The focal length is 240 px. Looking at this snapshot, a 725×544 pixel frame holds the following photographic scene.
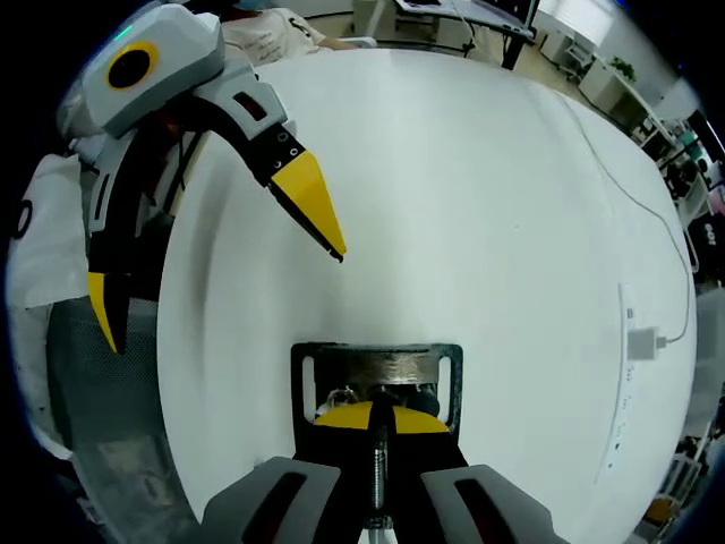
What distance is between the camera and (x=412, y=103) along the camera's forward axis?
23.6 centimetres

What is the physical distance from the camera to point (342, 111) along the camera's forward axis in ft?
0.77

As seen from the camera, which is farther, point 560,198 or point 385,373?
point 560,198

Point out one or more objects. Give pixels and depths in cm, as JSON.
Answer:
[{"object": "vise", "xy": [307, 380], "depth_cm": 17.7}]

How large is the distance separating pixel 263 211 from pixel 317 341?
13.5 centimetres

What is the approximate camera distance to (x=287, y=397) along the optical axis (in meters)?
0.17

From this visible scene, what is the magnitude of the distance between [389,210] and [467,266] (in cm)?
8.4

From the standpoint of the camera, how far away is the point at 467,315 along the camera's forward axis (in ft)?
0.61

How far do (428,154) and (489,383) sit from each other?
0.23 metres

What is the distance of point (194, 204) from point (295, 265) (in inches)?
6.56

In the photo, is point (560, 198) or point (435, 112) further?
point (435, 112)

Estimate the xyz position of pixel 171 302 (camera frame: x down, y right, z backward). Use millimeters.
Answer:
(16, -217, -192)

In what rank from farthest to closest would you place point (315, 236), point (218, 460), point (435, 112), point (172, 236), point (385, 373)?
1. point (435, 112)
2. point (172, 236)
3. point (218, 460)
4. point (385, 373)
5. point (315, 236)

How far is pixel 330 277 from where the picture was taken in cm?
19.4

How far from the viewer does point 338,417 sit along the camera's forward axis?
0.09 meters

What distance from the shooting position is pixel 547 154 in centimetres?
22.3

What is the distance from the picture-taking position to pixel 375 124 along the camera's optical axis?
228mm

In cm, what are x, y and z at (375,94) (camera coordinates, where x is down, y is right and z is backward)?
(-25.3, 0.3, -24.1)
